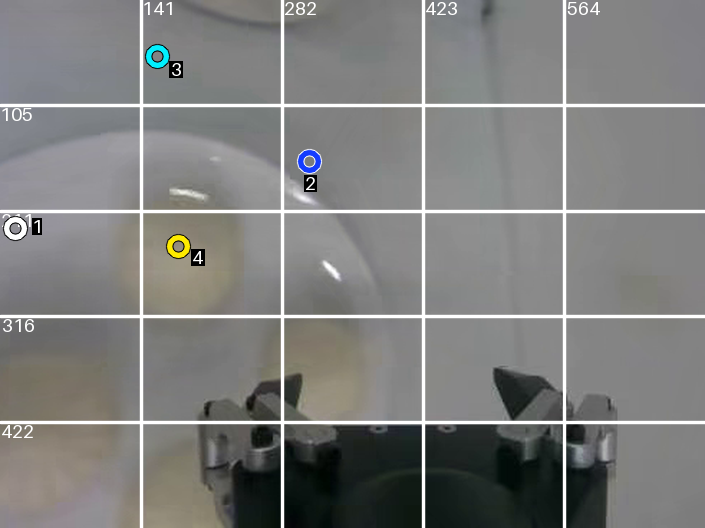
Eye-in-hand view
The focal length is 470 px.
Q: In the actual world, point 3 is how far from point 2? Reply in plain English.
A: Just about 13.4 cm.
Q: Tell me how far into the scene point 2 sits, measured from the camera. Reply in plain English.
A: I'd say 40.6 cm.
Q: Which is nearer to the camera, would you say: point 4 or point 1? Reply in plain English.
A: That would be point 1.
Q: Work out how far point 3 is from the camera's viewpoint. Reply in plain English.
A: Estimated at 35.5 cm.
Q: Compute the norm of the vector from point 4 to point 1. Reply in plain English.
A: Approximately 9.1 cm.
